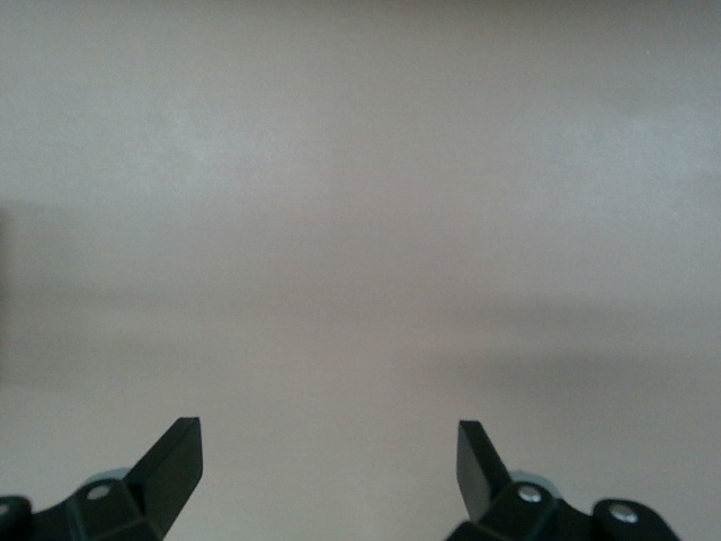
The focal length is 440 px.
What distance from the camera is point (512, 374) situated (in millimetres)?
567

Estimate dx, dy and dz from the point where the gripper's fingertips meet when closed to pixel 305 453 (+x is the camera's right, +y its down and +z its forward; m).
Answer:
(-0.068, 0.187, 0.428)

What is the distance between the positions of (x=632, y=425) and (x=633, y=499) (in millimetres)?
107

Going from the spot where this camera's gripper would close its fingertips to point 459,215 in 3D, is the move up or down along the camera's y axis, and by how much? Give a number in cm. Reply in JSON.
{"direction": "up", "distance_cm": 13.0}

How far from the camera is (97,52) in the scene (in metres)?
0.525

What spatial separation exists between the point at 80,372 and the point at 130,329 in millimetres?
96

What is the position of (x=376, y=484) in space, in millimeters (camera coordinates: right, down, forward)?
(18, 290, 595)

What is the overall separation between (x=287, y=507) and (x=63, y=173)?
534 millimetres

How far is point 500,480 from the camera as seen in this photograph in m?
0.114

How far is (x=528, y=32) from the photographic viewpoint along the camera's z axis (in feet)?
1.661

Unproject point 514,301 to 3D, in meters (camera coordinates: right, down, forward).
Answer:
(0.192, 0.037, 0.553)

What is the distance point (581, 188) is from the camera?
1.738 feet

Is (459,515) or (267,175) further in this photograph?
(459,515)

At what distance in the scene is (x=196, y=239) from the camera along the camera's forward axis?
55.4cm

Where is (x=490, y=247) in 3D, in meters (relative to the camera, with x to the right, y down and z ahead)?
(0.159, -0.031, 0.544)

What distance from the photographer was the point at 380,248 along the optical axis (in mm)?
548

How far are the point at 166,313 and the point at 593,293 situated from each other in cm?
55.0

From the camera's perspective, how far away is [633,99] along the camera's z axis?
0.513 metres

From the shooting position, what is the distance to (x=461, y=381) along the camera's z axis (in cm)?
57.0

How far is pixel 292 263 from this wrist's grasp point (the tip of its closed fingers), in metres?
0.405

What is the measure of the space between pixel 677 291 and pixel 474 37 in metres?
0.402

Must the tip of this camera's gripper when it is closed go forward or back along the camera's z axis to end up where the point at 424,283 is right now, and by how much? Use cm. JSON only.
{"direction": "forward", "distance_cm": 38.9}

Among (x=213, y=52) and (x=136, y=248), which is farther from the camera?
(x=136, y=248)

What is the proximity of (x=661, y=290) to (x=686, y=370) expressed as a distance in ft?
0.371
